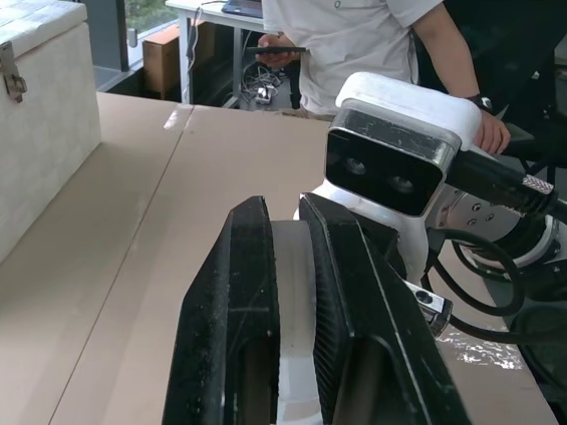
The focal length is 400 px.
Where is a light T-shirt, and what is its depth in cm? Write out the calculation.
Position in the image: (353, 11)
Edge pixels: (291, 40), (440, 2)
Size in pixels = sqrt((440 - 291)^2 + (40 - 2)^2) = 154 px
True size ≈ 37.0 cm
Depth = focal length * true size / size in pixels = 400 * 37.0 / 154 = 96.1 cm
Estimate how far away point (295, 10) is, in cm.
103.9
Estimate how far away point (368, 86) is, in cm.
15.3
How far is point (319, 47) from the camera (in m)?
1.035
